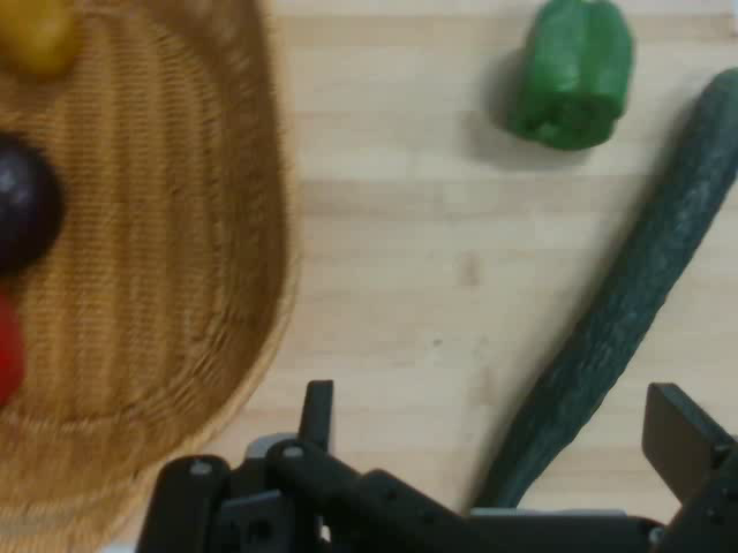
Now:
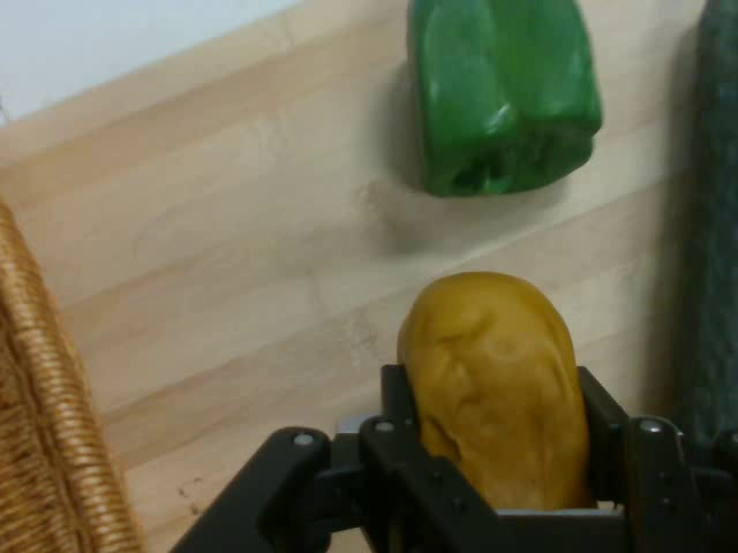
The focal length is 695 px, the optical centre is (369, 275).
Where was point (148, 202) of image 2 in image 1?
[330, 71]
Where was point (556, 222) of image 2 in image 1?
[574, 175]
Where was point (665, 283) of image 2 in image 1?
[625, 233]
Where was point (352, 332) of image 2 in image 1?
[427, 191]
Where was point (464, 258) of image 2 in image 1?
[510, 175]
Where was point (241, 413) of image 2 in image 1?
[344, 211]
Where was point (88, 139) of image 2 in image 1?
[306, 21]
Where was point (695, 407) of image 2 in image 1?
[616, 287]
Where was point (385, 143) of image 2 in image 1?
[488, 92]
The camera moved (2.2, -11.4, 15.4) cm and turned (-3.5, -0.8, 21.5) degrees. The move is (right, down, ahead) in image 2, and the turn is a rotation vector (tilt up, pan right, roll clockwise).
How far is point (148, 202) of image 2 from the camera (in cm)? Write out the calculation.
Match in image 1: (330, 71)
Lens distortion: small
With the camera's turn undone = (330, 71) rotated by (3.5, 0.8, -21.5) degrees = (258, 53)
Shift in y = 53 - 202 = -149 px
Pixels from centre = 53 - 275 = -222 px
Depth = (focal length · move down - pixels from centre · move ahead) / shift = (695 · (-11.4) - (-222) · 15.4) / (-149) = (-7923 - (-3418.8)) / (-149) = -4504.2 / (-149) = 30.2 cm
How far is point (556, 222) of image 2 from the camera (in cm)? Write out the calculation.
Match in image 1: (574, 175)
Lens distortion: small
With the camera's turn undone = (574, 175) rotated by (3.5, 0.8, -21.5) degrees = (527, 60)
Shift in y = 60 - 222 = -162 px
Pixels from centre = 60 - 275 = -215 px
Depth = (focal length · move down - pixels from centre · move ahead) / shift = (695 · (-11.4) - (-215) · 15.4) / (-162) = (-7923 - (-3311)) / (-162) = -4612 / (-162) = 28.5 cm
